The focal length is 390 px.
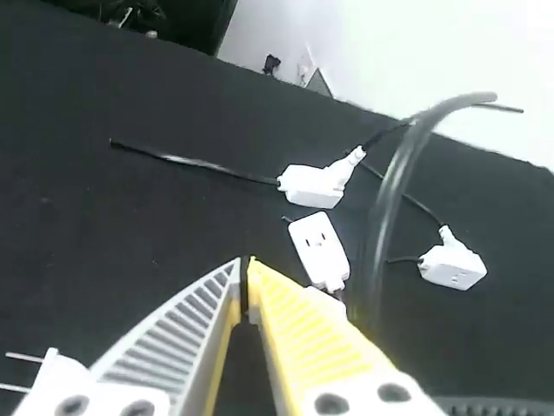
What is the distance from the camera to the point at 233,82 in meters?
0.417

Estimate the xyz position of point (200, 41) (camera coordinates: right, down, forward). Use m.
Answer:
(-0.253, -0.550, 1.298)

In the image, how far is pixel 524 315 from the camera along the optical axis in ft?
1.204

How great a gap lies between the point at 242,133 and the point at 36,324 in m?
0.231

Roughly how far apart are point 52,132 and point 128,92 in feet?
0.271

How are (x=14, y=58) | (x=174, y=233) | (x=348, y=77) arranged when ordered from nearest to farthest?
(x=174, y=233) < (x=14, y=58) < (x=348, y=77)

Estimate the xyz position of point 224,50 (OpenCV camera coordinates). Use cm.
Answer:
(-19.2, -57.8, 144.7)

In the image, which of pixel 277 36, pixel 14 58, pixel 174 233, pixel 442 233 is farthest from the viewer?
pixel 277 36

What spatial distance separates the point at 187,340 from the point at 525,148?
79.5 cm

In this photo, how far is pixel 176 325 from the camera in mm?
93

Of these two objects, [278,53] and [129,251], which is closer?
[129,251]

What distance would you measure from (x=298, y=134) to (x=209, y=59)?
0.130 metres

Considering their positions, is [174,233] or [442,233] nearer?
[174,233]

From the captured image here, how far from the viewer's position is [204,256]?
255 millimetres

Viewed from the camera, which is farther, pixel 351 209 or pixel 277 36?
pixel 277 36

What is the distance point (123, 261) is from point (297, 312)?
0.517ft

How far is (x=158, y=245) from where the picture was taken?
0.802 feet

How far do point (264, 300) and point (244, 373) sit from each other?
127 millimetres

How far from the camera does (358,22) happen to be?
103.3 centimetres

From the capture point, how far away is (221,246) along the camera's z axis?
0.266 metres

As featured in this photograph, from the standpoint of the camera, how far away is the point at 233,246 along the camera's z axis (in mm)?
270

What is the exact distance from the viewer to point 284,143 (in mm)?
383

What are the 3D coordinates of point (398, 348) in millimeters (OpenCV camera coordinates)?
(84, 97, 276)
